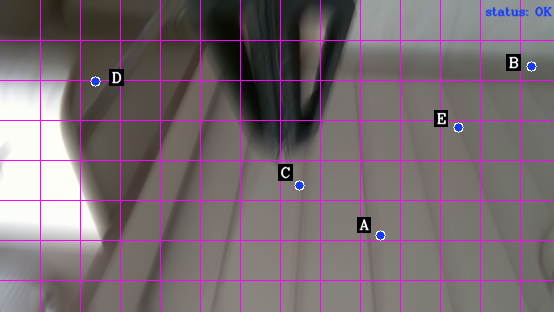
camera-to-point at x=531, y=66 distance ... 104.7 centimetres
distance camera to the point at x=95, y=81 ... 95.6 centimetres
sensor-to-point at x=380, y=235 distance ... 69.1 centimetres
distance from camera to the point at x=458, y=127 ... 88.1 centimetres
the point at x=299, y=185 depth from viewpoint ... 77.4 centimetres
